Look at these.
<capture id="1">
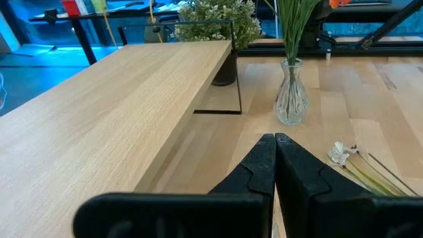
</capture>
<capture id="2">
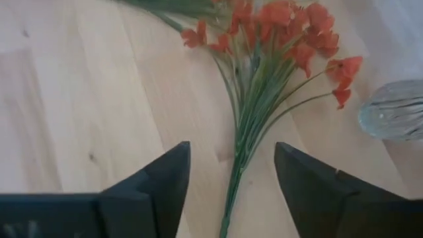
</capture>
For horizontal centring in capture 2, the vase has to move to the left.
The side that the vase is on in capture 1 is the right.
